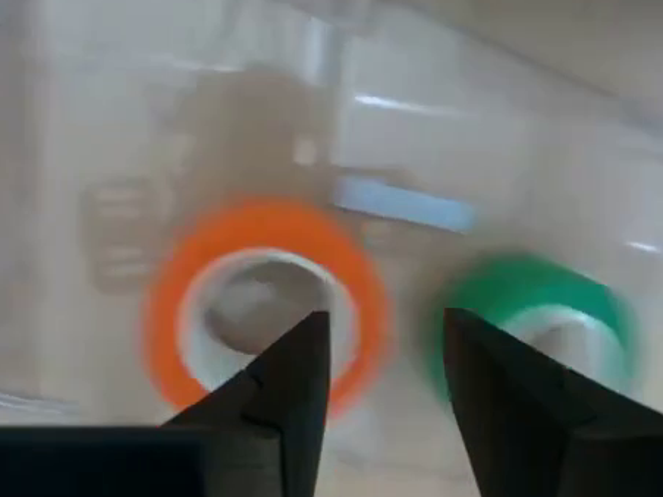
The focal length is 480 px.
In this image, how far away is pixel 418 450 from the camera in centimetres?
18.1

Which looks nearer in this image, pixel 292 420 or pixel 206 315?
pixel 292 420

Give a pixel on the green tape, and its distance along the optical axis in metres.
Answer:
(536,320), 0.146 metres

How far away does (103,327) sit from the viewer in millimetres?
145

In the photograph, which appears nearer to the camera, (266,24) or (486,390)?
(486,390)

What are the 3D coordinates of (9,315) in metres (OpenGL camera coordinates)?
(-0.094, -0.020, -0.139)

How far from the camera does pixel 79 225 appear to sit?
0.446 feet

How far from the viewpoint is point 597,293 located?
15.5 centimetres

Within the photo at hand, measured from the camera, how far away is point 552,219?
0.165 metres

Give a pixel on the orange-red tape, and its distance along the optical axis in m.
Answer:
(267, 310), 0.152 m

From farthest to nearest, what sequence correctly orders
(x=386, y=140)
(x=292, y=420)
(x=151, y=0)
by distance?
1. (x=386, y=140)
2. (x=151, y=0)
3. (x=292, y=420)

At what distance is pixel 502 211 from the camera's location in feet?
0.528

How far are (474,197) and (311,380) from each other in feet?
0.341

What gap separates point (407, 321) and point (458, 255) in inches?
1.14

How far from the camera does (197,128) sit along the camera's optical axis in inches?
5.32

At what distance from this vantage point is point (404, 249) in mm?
157

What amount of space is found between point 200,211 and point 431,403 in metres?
0.109

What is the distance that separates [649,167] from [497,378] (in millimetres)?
137

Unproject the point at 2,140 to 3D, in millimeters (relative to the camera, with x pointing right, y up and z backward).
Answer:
(-88, 29, -127)
